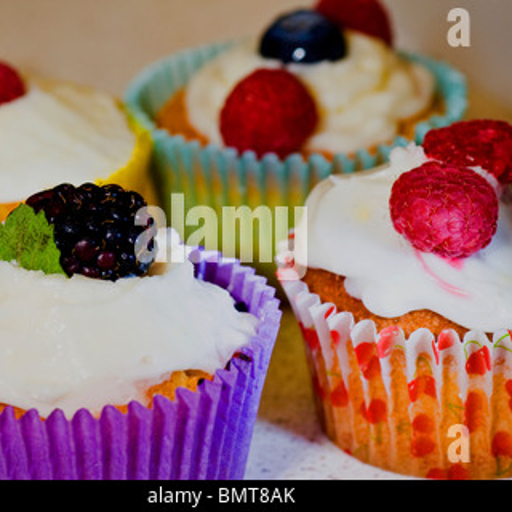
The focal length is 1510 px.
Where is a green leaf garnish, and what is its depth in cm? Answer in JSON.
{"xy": [28, 240], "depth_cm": 27.7}
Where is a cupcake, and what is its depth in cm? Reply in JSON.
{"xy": [87, 348], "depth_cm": 27.2}
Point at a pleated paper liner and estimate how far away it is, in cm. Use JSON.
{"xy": [84, 434], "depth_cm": 27.0}
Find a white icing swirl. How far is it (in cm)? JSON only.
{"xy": [87, 332], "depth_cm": 27.3}
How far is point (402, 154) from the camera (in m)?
0.311
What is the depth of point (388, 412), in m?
0.298
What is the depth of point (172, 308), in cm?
27.9
